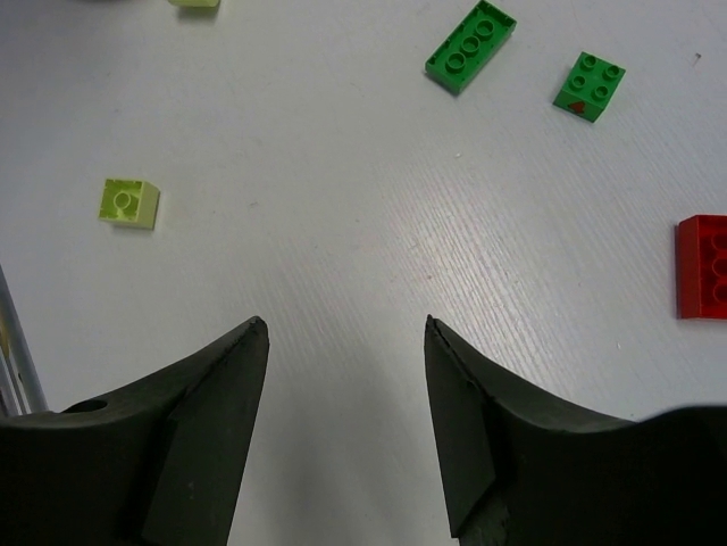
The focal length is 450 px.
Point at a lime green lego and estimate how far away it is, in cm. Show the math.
Position in the image: (130, 201)
Edge pixels: (103, 198), (157, 207)
Size in the image = √((157 - 103)² + (207 - 198)²) = 55 px
Physical size ≈ 3.8 cm
Depth = focal length × physical size / size in the image = 450 × 3.8 / 55 = 31.1 cm
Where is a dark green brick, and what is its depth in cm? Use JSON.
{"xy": [460, 57], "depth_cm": 31.6}
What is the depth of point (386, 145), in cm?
32.3
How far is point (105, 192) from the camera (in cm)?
32.0
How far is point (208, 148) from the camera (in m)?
0.340
